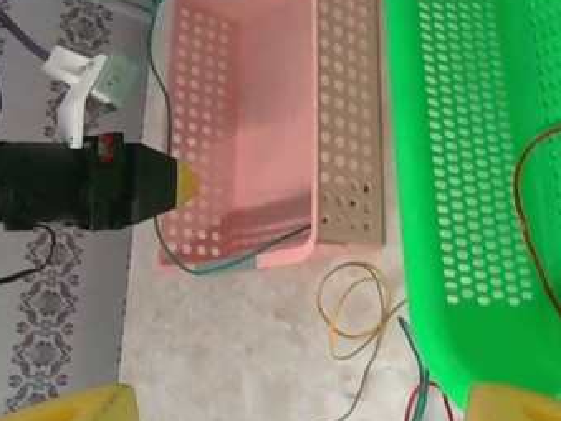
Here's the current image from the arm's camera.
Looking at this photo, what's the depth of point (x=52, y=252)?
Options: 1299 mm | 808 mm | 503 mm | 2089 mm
808 mm
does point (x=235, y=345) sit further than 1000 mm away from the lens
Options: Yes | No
No
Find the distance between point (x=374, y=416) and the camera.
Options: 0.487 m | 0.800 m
0.487 m
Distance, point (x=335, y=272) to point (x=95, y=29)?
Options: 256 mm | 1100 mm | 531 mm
531 mm
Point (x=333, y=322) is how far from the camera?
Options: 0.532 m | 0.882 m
0.532 m
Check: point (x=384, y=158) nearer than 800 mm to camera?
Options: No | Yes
Yes
